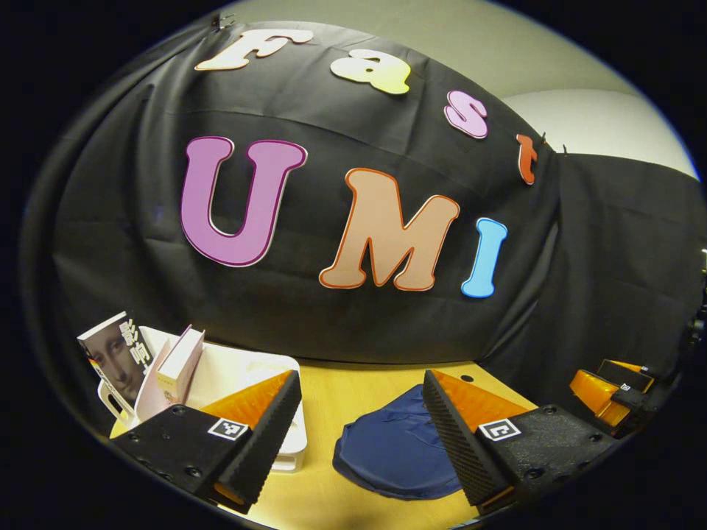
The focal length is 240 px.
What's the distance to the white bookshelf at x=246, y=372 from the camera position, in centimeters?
33.9
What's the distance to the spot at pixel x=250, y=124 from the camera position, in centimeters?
40.0
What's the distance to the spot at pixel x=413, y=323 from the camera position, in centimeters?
65.5
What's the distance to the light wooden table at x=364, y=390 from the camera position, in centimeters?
58.5
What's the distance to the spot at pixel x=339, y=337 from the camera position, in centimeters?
62.6
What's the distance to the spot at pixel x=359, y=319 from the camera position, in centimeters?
61.3
